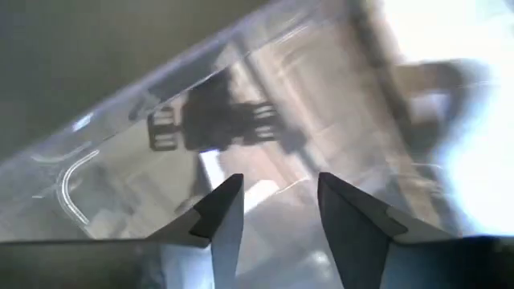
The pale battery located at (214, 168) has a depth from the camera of 206 mm.
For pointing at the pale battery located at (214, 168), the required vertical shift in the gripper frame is down.
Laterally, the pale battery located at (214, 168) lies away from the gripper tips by 43 mm to the left.
